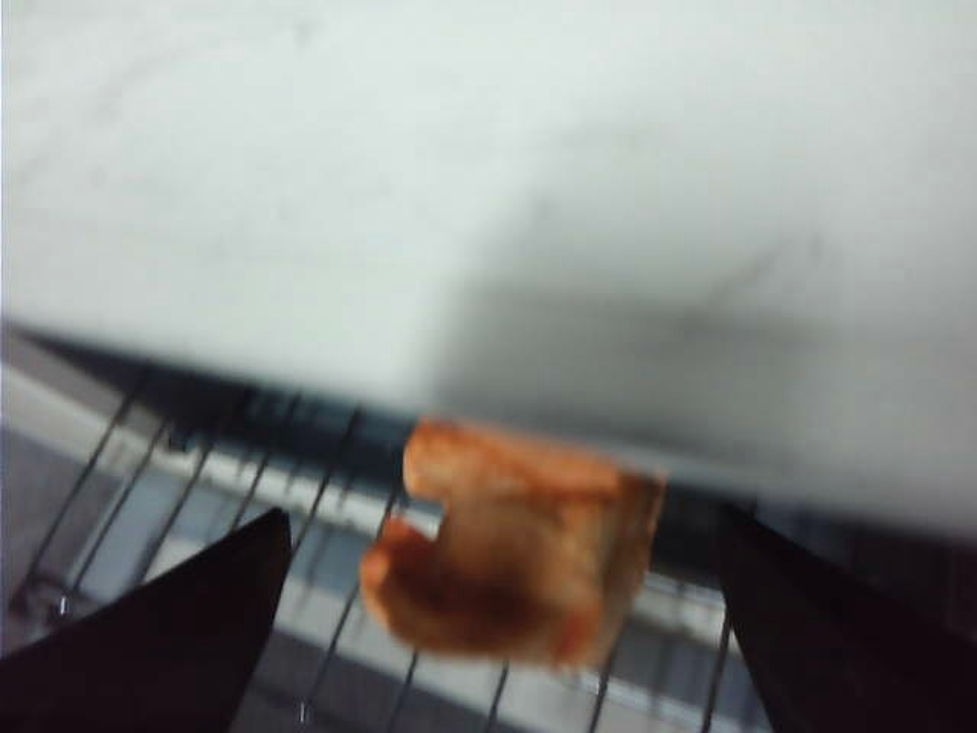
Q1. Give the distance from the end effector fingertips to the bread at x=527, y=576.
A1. ~11 millimetres

